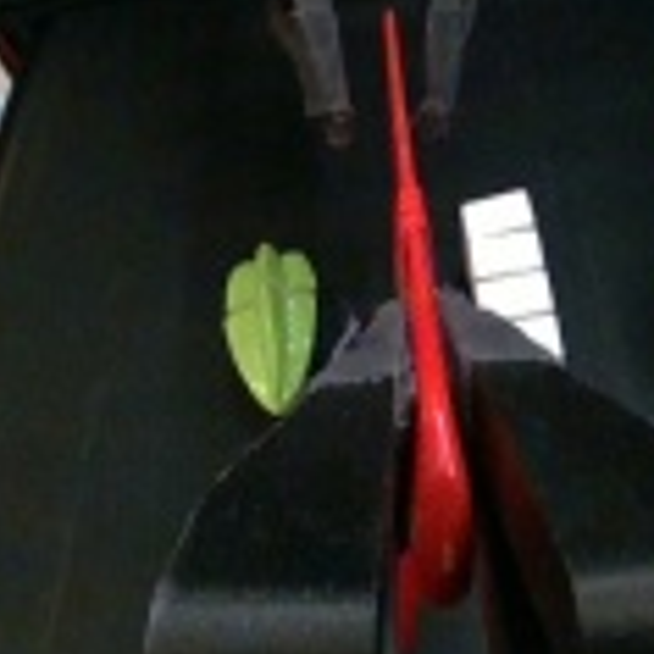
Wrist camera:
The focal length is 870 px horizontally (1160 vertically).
Pixel (185, 651) has a depth from the camera of 74 millimeters.
Pixel (8, 146) has a depth from the camera of 645 millimeters.
Pixel (85, 36) has a depth from the camera of 706 millimeters.
Pixel (606, 96) has a depth from the camera of 552 millimeters.
